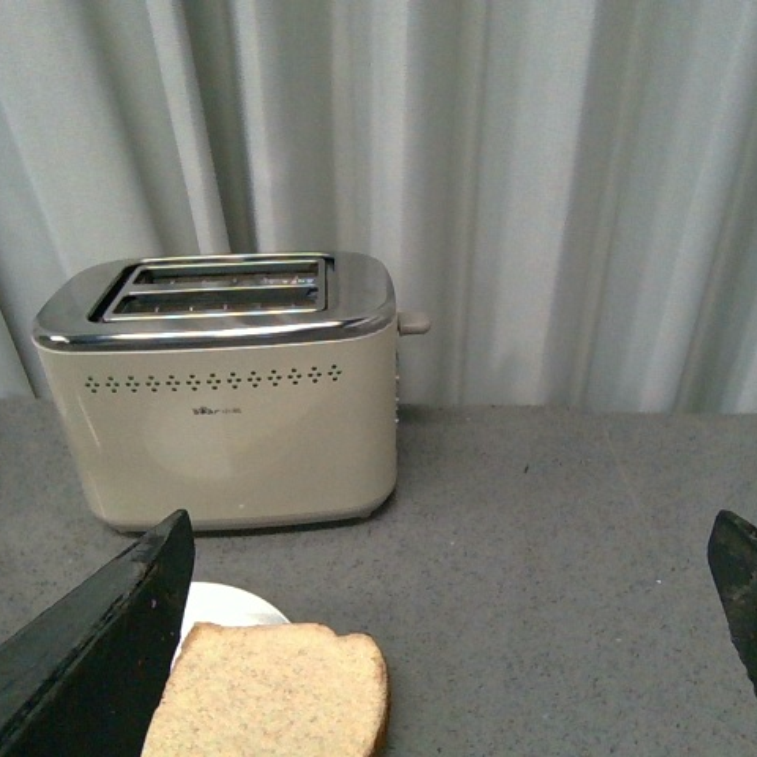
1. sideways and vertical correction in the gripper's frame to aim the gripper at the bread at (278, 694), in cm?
7.0cm to the left / 25.8cm down
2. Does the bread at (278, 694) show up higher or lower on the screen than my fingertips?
lower
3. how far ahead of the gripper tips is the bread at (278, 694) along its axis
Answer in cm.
14.2cm
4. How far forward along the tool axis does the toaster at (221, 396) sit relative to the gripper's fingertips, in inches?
11.4in
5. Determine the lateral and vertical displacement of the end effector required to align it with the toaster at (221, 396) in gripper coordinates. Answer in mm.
121mm to the left / 150mm down
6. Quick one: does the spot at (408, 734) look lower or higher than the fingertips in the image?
lower
